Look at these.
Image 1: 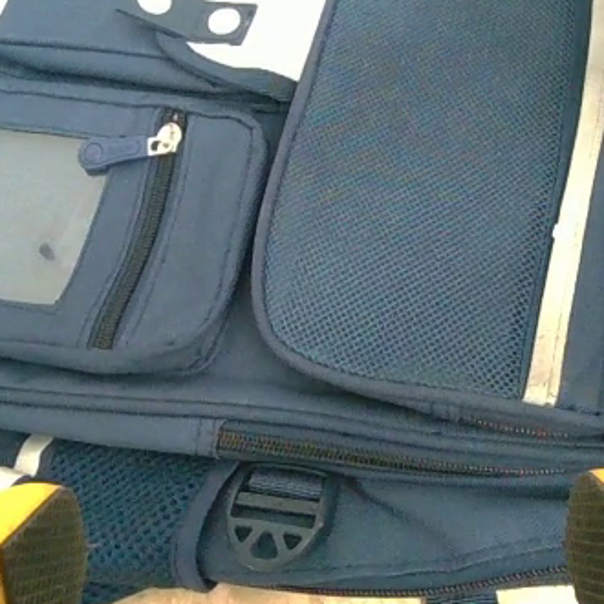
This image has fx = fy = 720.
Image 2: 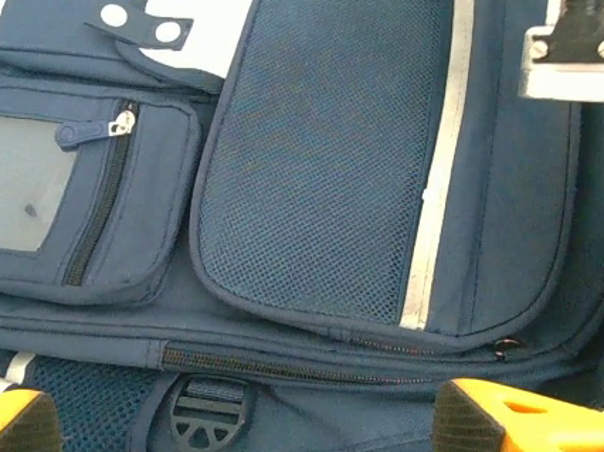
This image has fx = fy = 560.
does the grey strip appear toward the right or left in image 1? right
